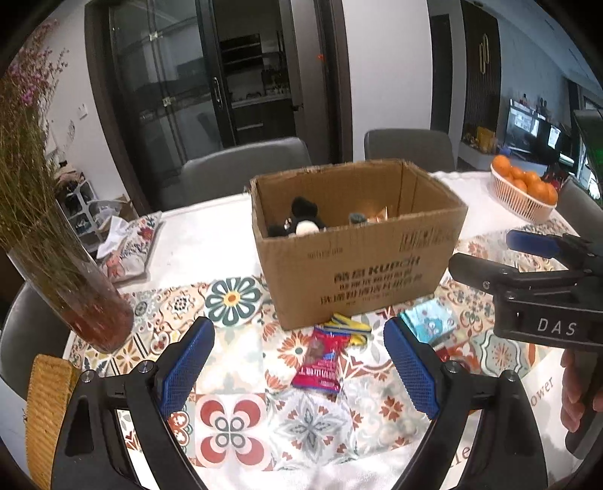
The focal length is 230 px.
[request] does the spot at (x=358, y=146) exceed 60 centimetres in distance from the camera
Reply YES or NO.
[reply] YES
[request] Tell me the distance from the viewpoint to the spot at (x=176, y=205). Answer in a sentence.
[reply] The distance from the camera to the spot at (x=176, y=205) comes out to 155.8 centimetres.
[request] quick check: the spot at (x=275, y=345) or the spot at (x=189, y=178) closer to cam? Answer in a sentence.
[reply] The nearer to the camera, of the spot at (x=275, y=345) and the spot at (x=189, y=178), is the spot at (x=275, y=345).
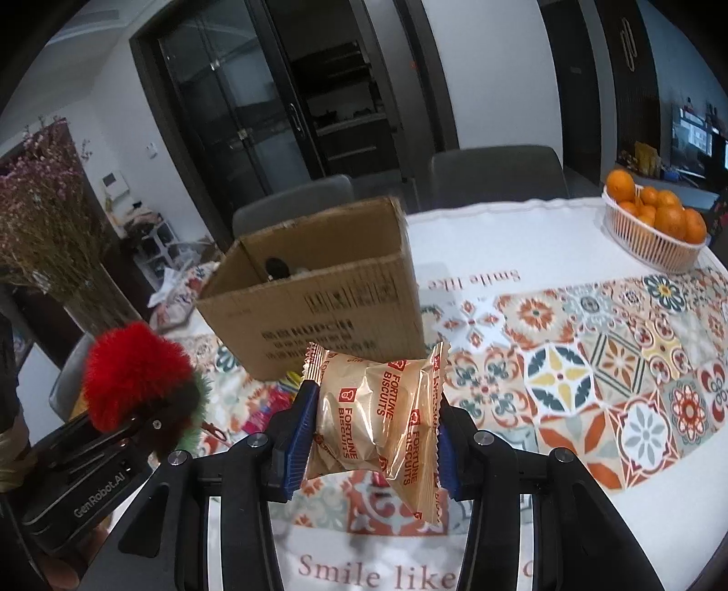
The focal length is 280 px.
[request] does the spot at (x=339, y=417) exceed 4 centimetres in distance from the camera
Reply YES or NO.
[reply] YES
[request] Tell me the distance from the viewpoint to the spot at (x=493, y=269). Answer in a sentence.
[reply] The distance from the camera to the spot at (x=493, y=269) comes out to 40.1 centimetres.
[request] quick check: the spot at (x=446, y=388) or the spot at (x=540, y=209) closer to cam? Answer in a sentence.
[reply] The nearer to the camera, of the spot at (x=446, y=388) and the spot at (x=540, y=209), is the spot at (x=446, y=388).
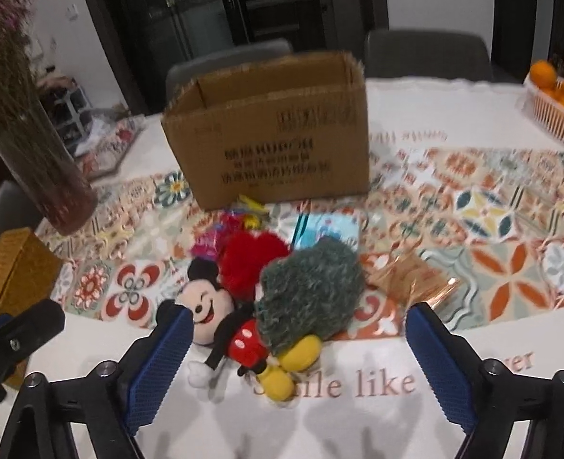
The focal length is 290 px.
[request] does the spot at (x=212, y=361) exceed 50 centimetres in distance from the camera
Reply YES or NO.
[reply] NO
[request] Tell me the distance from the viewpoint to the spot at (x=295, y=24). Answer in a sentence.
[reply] The distance from the camera to the spot at (x=295, y=24) comes out to 262.2 centimetres.
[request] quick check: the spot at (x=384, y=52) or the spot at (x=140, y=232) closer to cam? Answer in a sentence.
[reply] The nearer to the camera, of the spot at (x=384, y=52) and the spot at (x=140, y=232), is the spot at (x=140, y=232).
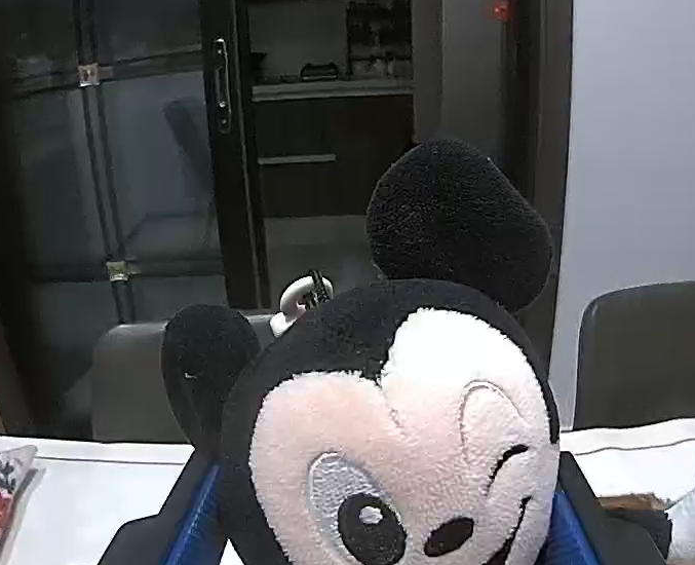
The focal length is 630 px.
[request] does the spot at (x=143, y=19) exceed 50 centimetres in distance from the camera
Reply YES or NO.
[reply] YES
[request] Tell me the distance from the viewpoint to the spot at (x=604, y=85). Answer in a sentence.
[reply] The distance from the camera to the spot at (x=604, y=85) comes out to 124.6 centimetres.
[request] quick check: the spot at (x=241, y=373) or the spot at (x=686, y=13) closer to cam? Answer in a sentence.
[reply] The nearer to the camera, of the spot at (x=241, y=373) and the spot at (x=686, y=13), is the spot at (x=241, y=373).
